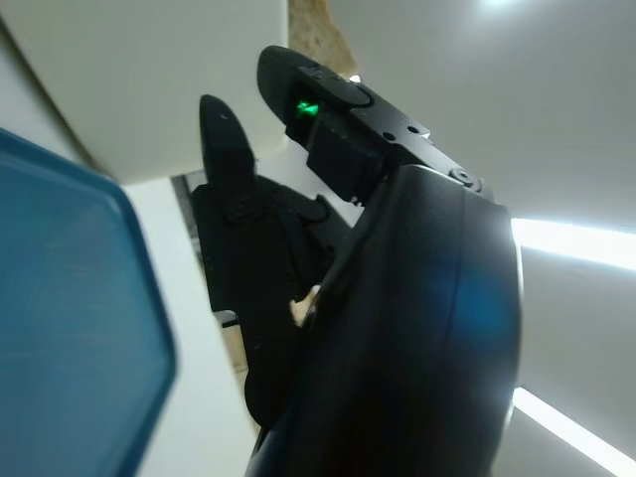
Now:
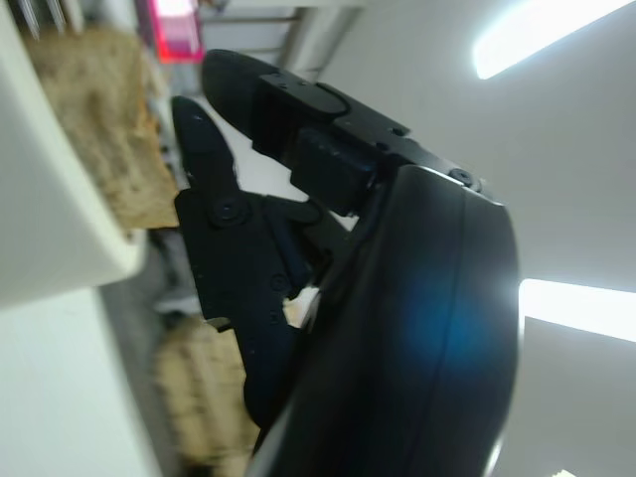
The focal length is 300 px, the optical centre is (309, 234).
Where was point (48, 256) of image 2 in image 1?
[255, 128]
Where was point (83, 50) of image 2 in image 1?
out of view
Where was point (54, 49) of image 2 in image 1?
out of view
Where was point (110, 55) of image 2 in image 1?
out of view
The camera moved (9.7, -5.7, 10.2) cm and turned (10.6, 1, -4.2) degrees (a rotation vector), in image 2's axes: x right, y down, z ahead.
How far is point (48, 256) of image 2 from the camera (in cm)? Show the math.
Match in image 1: (255, 128)
Lens distortion: small
Corrected for the turn = (255, 128) rotated by (-10.6, -1, 4.2) degrees = (258, 183)
Disparity in x = 258 − 48 = 210 px
Pixels from centre = 258 − 309 = -51 px
Depth = (focal length × move right − pixels from centre × move ahead) ÷ disparity = (300 × 9.7 − (-51) × 10.2) ÷ 210 = (2910 − (-520.2)) ÷ 210 = 3430.2 ÷ 210 = 16.3 cm
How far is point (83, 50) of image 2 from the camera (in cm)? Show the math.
Match in image 1: out of view, so can't triangulate
Estimated depth ≈ 13.9 cm
